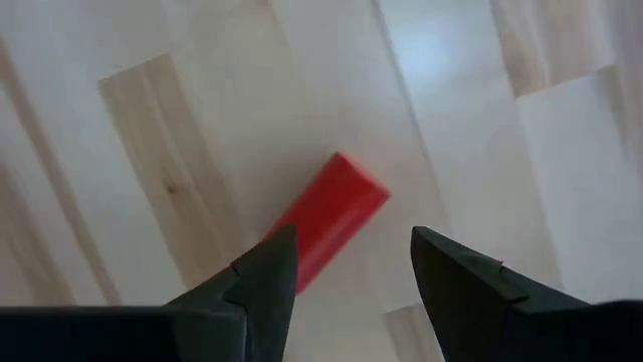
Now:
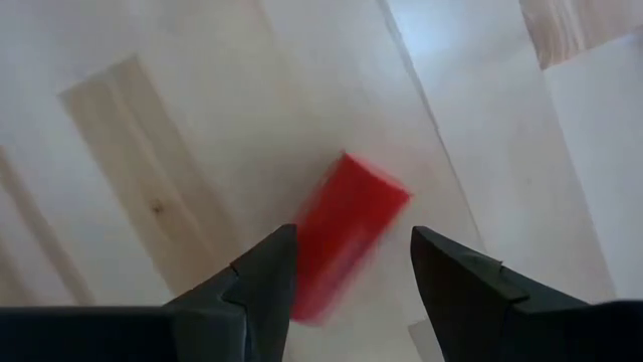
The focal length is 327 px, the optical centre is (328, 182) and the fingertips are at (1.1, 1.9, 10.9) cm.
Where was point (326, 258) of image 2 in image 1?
[314, 242]
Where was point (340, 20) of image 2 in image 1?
[345, 38]
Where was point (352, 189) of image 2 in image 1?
[341, 186]
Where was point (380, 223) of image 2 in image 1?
[361, 214]
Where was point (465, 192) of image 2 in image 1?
[440, 195]
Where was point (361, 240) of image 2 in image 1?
[344, 232]
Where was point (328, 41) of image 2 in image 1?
[333, 55]
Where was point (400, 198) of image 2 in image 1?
[381, 197]
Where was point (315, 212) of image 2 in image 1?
[308, 204]
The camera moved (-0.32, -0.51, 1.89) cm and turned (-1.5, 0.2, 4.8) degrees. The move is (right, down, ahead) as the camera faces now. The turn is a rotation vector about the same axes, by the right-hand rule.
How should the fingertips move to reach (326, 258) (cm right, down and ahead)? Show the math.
In image 1: (314, 242)
Lens distortion: small
With the camera's turn undone = (314, 242) rotated by (1.5, -0.2, -4.8) degrees = (318, 234)
Disparity in y = 234 - 258 = -24 px
Pixels from centre = 234 - 182 = 52 px
Depth = (focal length * move down - pixels from centre * move ahead) / disparity = (327 * (-0.51) - 52 * 1.89) / (-24) = (-166.77 - 98.28) / (-24) = -265.05 / (-24) = 11.0 cm
Right of the camera = (x - centre x) * depth / focal length = (326 - 328) * 11.0 / 327 = -0.1 cm
Down from the camera = (y - centre y) * depth / focal length = (258 - 182) * 11.0 / 327 = 2.6 cm
Offset = (right, down, depth) - fingertips = (-0.1, 2.6, 11.0) - (1.1, 1.9, 10.9) = (-1.2, 0.7, 0.1) cm
If I closed now, would that point be between the fingertips? yes
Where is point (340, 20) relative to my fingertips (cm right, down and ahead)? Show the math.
In image 1: (345, 38)
Lens distortion: small
With the camera's turn undone = (345, 38) rotated by (1.5, -0.2, -4.8) degrees = (331, 27)
Disparity in x = 331 - 340 = -9 px, too small to triangulate
Depth by eye: about 12.1 cm
Right of the camera = (x - centre x) * depth / focal length = (340 - 328) * 12.1 / 327 = 0.4 cm
Down from the camera = (y - centre y) * depth / focal length = (20 - 182) * 12.1 / 327 = -6.0 cm
Offset = (right, down, depth) - fingertips = (0.4, -6.0, 12.1) - (1.1, 1.9, 10.9) = (-0.7, -7.9, 1.2) cm
If I closed now, would that point be between the fingertips? no
